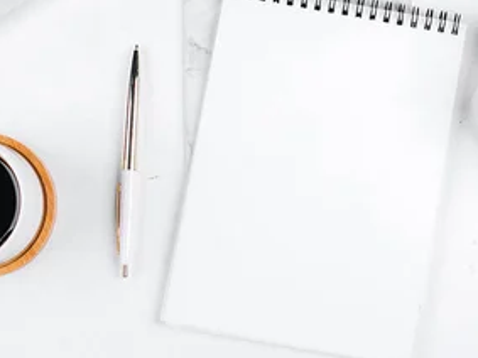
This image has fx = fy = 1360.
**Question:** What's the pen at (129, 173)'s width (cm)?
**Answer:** 1.2 cm.

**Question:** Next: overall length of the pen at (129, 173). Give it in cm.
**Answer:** 13.6 cm.

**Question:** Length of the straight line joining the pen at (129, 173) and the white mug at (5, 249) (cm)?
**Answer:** 8.9 cm.

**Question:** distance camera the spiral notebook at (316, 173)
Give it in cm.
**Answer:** 81.1 cm.

